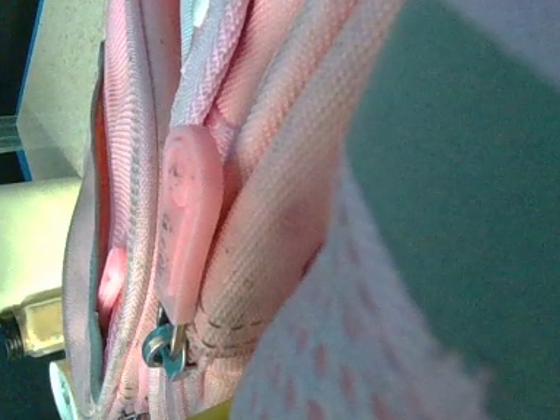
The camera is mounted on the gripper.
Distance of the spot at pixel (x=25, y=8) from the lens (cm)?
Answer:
It's 63.3 cm away.
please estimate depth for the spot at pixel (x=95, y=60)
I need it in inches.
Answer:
About 19.4 in from the camera.
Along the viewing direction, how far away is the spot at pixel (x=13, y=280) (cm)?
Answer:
The spot at pixel (x=13, y=280) sits about 52.0 cm away.
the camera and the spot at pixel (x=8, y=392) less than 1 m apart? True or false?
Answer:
true
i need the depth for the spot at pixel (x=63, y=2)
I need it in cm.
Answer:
Maybe 53.6 cm.
